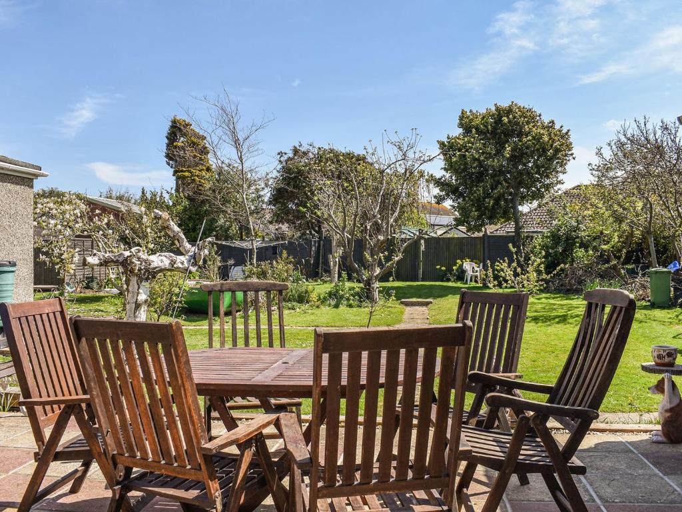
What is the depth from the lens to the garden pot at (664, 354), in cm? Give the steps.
Edges: (651, 354), (677, 354)
True size across the line of sight: about 16.9 cm
Size in pixels = 677 - 651 = 26 px
Focal length: about 520 px
Depth = focal length * true size / size in pixels = 520 * 16.9 / 26 = 338.0 cm
